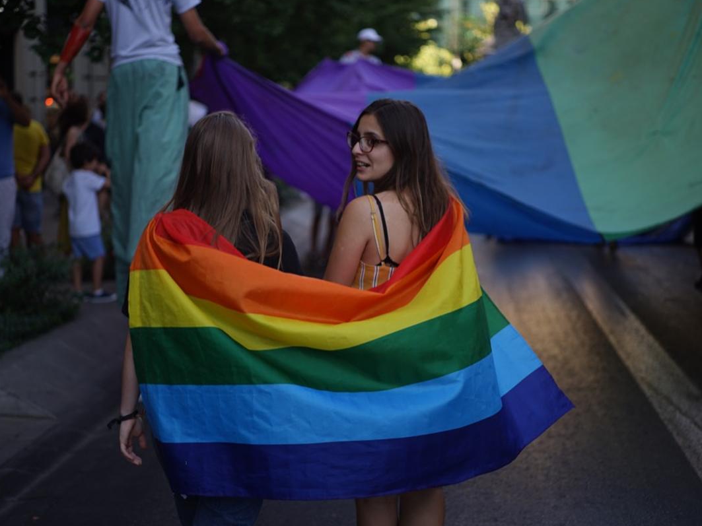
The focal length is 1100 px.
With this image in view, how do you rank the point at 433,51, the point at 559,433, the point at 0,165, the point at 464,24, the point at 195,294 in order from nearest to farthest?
the point at 195,294 < the point at 559,433 < the point at 0,165 < the point at 433,51 < the point at 464,24

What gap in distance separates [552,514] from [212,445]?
2153 millimetres

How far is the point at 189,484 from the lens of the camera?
3202 mm

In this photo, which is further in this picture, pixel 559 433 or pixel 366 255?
pixel 559 433

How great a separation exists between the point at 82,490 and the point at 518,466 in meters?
2.16

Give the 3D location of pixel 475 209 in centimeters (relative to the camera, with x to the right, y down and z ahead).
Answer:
(80, -34, 706)

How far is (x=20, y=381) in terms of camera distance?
664 centimetres

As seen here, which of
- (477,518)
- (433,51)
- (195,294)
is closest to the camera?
(195,294)

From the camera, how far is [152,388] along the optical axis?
327 cm

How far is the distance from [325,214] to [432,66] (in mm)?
51919

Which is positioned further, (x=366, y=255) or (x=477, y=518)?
(x=477, y=518)

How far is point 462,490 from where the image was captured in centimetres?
522

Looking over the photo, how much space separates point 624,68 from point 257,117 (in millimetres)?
2717

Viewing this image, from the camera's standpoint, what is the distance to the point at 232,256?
3.18 metres

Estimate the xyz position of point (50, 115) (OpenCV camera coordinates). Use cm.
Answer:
(-416, -205, 1508)

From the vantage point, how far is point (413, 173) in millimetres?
3526

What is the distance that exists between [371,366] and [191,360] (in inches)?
21.0

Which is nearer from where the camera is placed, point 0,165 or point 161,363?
point 161,363

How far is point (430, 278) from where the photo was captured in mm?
3306

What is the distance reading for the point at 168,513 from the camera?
4.95 m

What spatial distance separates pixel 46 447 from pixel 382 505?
2.96 m

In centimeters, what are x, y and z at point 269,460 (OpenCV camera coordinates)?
(-24, 57, 318)

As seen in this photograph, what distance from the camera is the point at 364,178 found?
3591 millimetres
